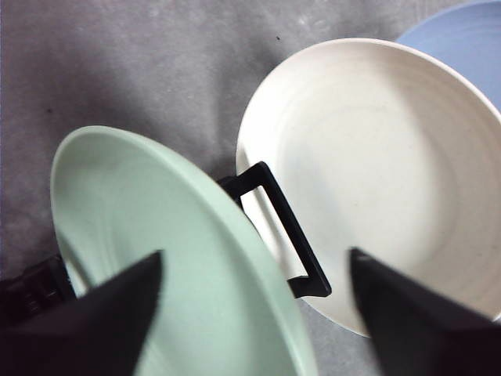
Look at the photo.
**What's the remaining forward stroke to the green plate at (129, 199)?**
4.6 cm

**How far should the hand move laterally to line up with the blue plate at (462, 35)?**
17.2 cm to the right

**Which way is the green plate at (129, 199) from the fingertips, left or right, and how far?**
6.2 cm to the left

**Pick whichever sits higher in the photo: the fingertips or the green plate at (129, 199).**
the green plate at (129, 199)

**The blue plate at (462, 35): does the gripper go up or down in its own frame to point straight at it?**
up

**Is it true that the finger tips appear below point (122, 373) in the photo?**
no

